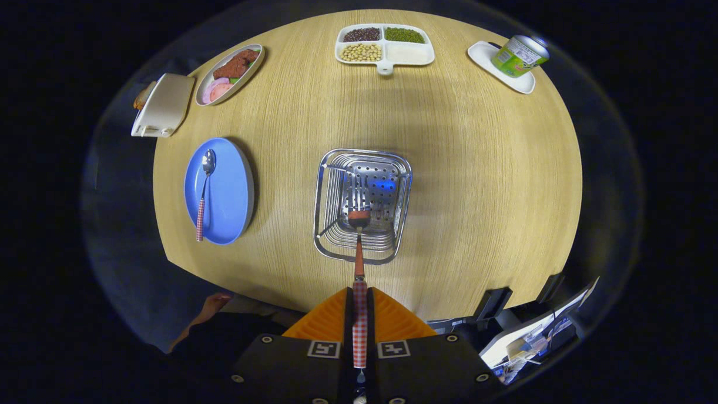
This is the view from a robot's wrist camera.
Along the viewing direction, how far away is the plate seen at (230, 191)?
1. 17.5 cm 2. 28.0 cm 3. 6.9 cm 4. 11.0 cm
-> 2.
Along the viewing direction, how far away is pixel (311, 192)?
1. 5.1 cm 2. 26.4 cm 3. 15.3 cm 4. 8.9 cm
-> 2.
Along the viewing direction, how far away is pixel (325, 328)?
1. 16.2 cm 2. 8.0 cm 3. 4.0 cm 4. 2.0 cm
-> 2.
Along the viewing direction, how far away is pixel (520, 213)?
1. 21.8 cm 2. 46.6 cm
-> 1.
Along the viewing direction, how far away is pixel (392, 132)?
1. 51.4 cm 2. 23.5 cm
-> 2.
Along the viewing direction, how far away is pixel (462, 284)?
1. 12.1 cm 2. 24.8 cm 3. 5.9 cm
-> 2.
